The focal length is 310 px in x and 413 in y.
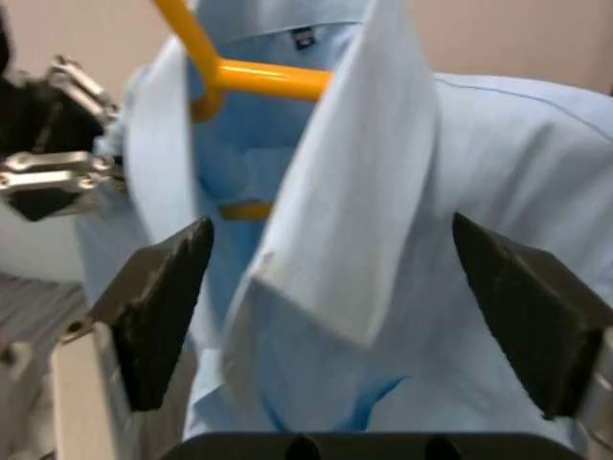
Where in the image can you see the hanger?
(258, 79)

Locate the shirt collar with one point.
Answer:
(364, 191)

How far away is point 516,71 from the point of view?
55.8 centimetres
